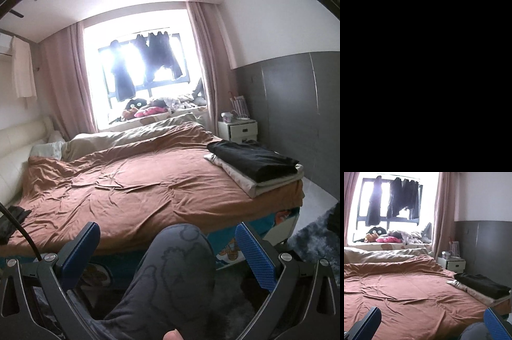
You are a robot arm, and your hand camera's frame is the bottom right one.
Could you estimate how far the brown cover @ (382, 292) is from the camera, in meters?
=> 0.712 meters from the camera.
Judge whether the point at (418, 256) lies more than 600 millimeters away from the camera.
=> Yep.
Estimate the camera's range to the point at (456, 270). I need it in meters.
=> Maybe 2.090 meters.
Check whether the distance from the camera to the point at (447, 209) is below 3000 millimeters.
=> Yep.
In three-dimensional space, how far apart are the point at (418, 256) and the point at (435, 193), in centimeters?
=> It comes to 146.2 centimeters.
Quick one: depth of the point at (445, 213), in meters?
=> The point at (445, 213) sits about 2.175 meters away.
